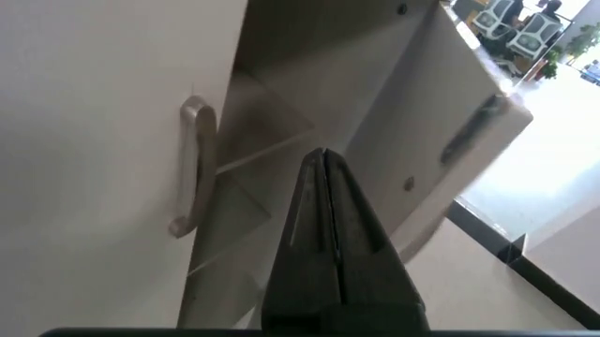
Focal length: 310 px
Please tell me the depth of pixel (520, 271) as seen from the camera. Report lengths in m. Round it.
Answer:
The depth is 1.24 m.
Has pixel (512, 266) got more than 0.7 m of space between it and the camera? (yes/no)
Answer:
yes
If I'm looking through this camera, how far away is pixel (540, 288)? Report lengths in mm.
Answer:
I'd estimate 1220 mm.
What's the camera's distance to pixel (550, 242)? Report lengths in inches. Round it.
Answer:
Its depth is about 47 in.
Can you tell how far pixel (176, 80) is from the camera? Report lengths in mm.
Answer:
That's 143 mm.
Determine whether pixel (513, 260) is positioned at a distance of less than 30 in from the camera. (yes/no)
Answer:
no
